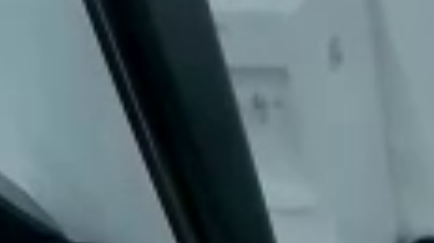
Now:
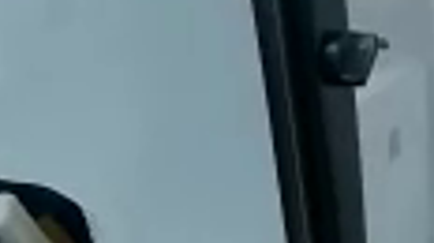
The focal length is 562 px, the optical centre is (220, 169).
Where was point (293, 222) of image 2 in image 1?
[146, 145]
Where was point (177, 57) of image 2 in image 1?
out of view
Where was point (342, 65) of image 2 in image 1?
out of view
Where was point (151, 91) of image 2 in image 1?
out of view
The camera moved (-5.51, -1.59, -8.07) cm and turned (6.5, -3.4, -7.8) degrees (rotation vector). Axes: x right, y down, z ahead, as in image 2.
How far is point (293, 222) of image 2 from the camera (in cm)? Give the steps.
Same point in image 1: (146, 145)
Lens distortion: small
With the camera's turn undone = (146, 145) rotated by (-6.5, 3.4, 7.8) degrees = (179, 201)
Shift in x = 179 − 293 = -114 px
Pixels from centre = 179 − 220 = -41 px
Depth = (focal length × move right − pixels from centre × move ahead) / shift = (562 × (-5.51) − (-41) × (-8.07)) / (-114) = (-3096.62 − 330.87) / (-114) = -3427.49 / (-114) = 30.1 cm
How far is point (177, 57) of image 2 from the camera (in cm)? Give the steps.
Same point in image 1: out of view, so can't triangulate
Depth by eye ≈ 31.7 cm
